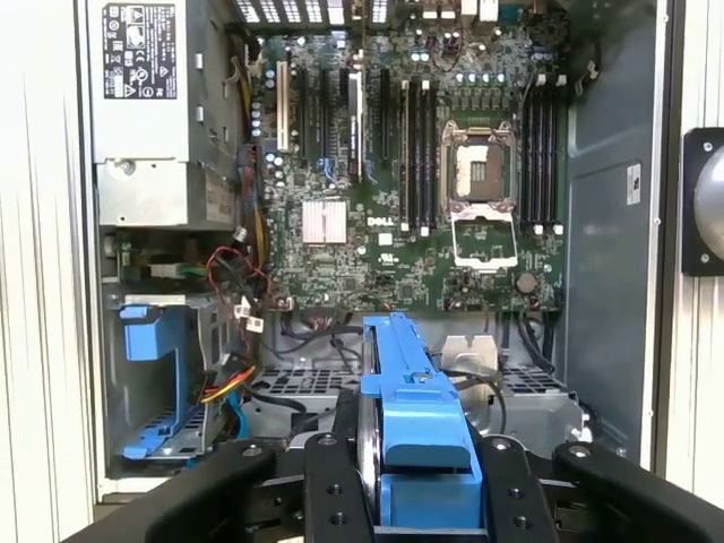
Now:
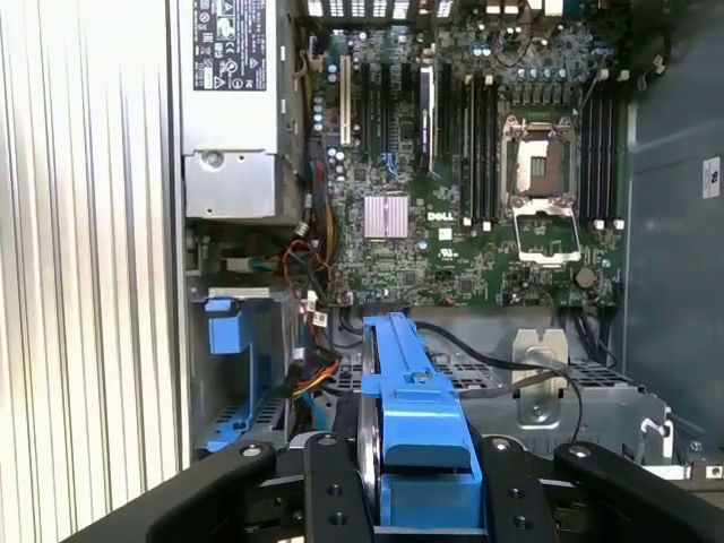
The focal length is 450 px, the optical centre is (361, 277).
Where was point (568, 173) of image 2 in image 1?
[508, 178]
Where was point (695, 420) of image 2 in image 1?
[621, 426]
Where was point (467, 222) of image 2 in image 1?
[405, 227]
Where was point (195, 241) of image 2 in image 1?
[114, 248]
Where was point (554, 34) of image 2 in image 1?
[494, 39]
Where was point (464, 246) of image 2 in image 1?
[404, 251]
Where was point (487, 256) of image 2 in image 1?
[427, 261]
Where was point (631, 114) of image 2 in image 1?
[571, 119]
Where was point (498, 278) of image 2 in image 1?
[439, 284]
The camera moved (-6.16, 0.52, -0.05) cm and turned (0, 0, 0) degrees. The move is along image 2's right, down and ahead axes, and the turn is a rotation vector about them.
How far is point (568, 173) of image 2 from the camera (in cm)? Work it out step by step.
Same point in image 1: (508, 178)
Lens distortion: small
Corrected for the turn = (508, 178) rotated by (0, 0, 0) degrees = (508, 178)
Disparity in x = 508 - 568 = -60 px
Pixels from centre = 508 - 361 = 147 px
Depth = (focal length × move right - pixels from centre × move ahead) / disparity = (450 × (-6.16) - 147 × (-0.05)) / (-60) = (-2772 - (-7.35)) / (-60) = -2764.65 / (-60) = 46.1 cm
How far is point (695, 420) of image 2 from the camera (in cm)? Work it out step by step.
Same point in image 1: (621, 426)
Lens distortion: small
Corrected for the turn = (621, 426) rotated by (0, 0, 0) degrees = (621, 426)
Disparity in x = 621 - 695 = -74 px
Pixels from centre = 621 - 361 = 260 px
Depth = (focal length × move right - pixels from centre × move ahead) / disparity = (450 × (-6.16) - 260 × (-0.05)) / (-74) = (-2772 - (-13)) / (-74) = -2759 / (-74) = 37.3 cm
